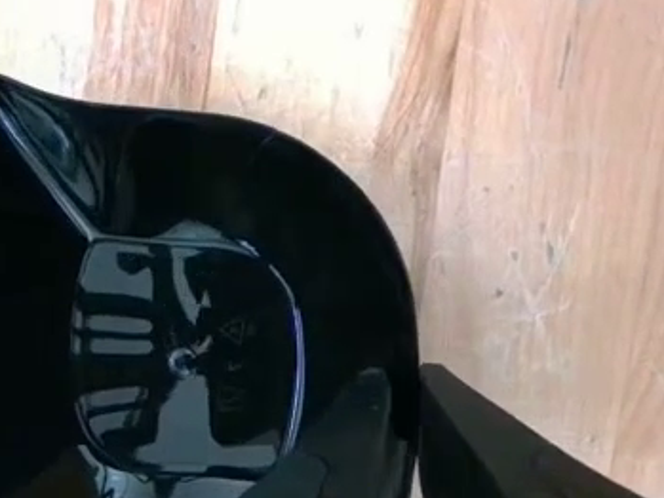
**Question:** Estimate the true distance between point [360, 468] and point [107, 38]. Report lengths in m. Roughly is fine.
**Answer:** 0.09 meters.

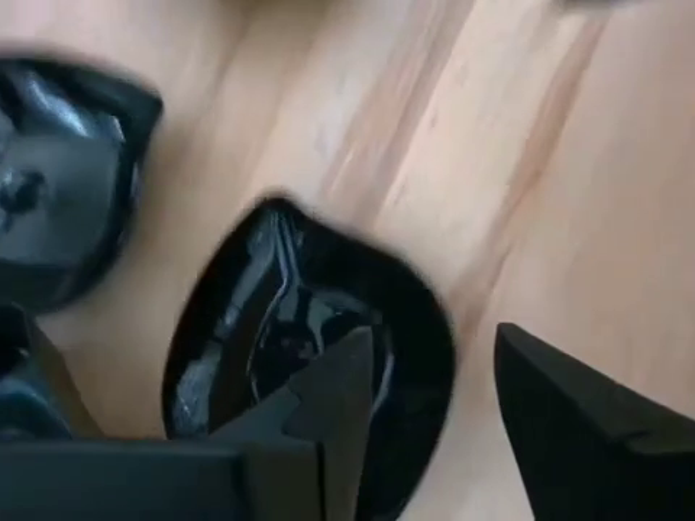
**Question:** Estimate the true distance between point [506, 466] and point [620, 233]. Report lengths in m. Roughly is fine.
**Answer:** 0.09 meters.

